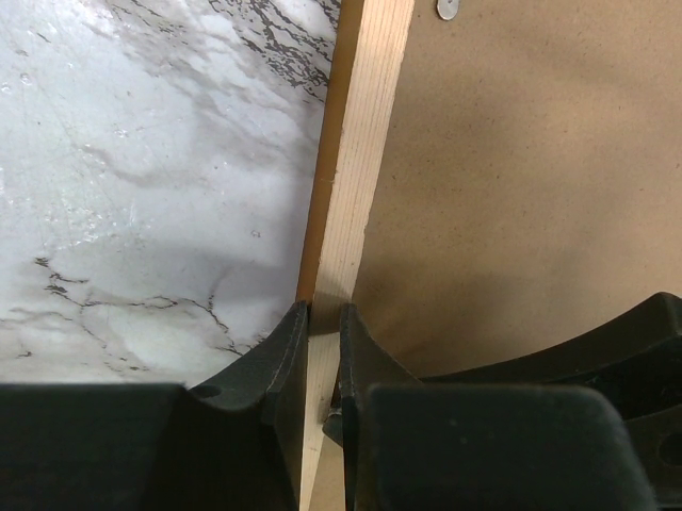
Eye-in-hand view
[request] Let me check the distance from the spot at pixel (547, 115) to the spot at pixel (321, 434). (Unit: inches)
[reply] Approx. 6.1in.
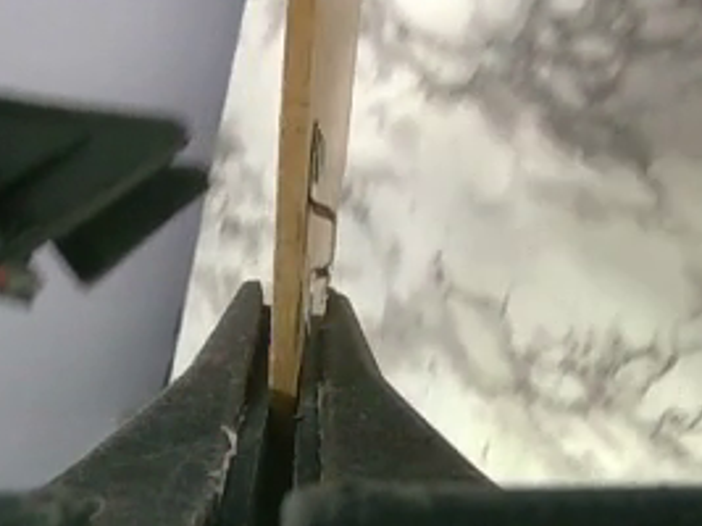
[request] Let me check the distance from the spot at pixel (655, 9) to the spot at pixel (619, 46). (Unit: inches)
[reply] Approx. 0.9in.
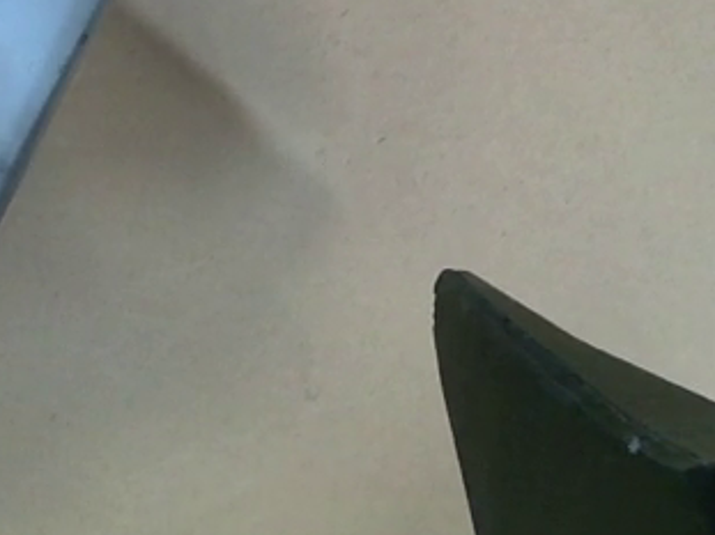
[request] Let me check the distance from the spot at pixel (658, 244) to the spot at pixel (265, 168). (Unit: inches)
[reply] Approx. 5.3in.
